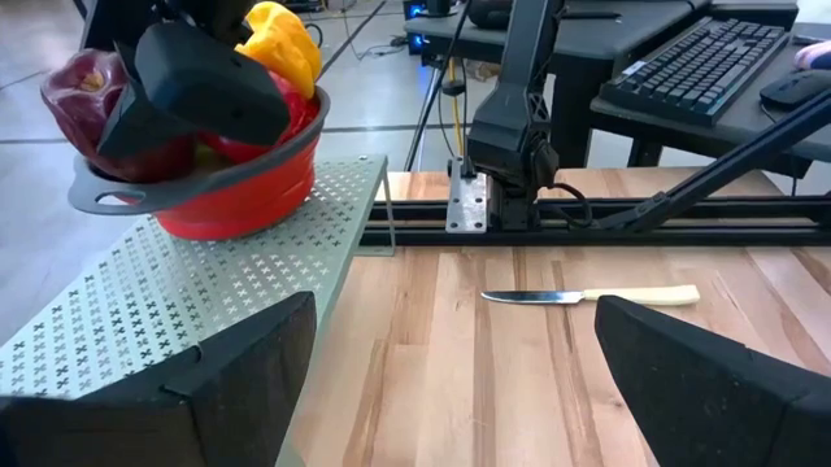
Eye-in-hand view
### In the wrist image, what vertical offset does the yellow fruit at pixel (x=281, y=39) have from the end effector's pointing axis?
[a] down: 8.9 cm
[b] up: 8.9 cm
b

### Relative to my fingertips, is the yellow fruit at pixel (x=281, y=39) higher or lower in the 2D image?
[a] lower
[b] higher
b

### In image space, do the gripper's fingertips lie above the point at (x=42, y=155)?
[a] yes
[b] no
b

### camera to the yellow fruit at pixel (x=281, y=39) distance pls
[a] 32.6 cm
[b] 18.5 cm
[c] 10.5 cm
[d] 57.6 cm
a

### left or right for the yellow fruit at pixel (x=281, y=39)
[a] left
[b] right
a

